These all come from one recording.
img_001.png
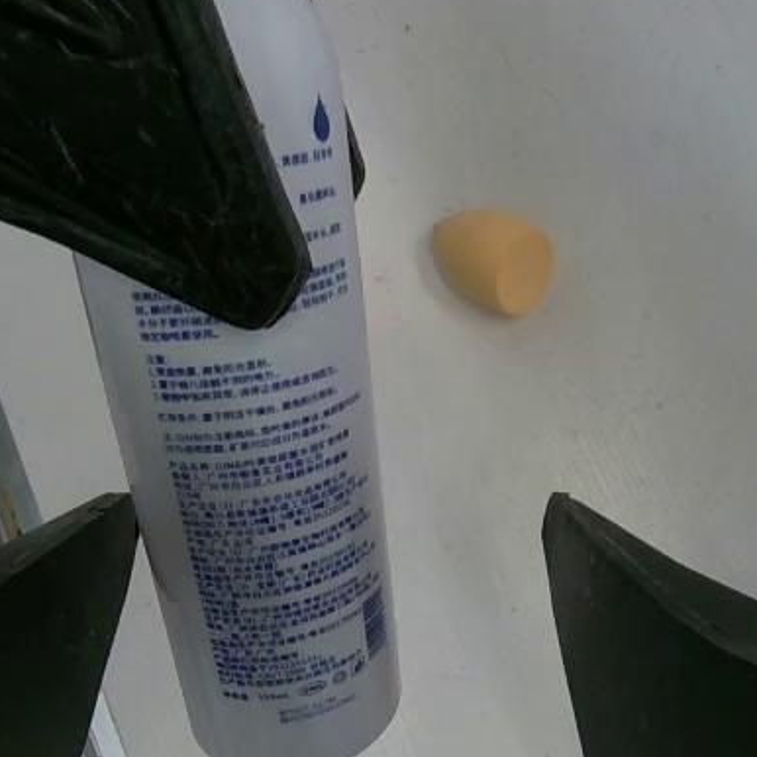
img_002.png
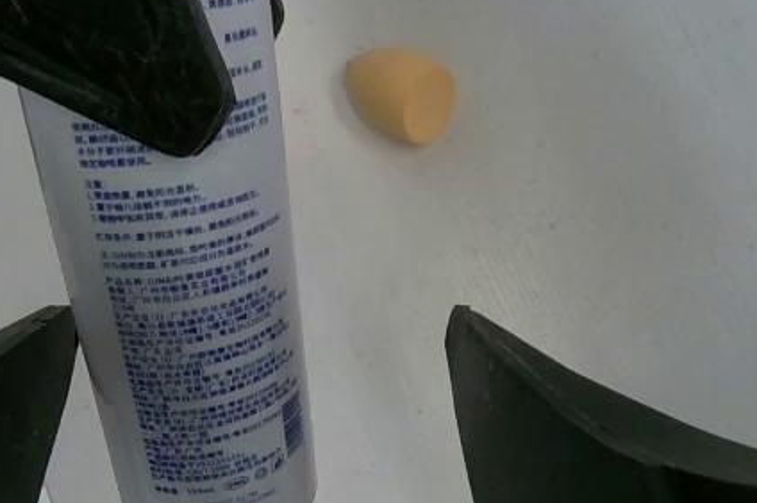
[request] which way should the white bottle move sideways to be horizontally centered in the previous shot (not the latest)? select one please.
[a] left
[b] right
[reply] [b] right
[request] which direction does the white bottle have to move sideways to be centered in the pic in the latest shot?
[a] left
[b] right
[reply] [b] right
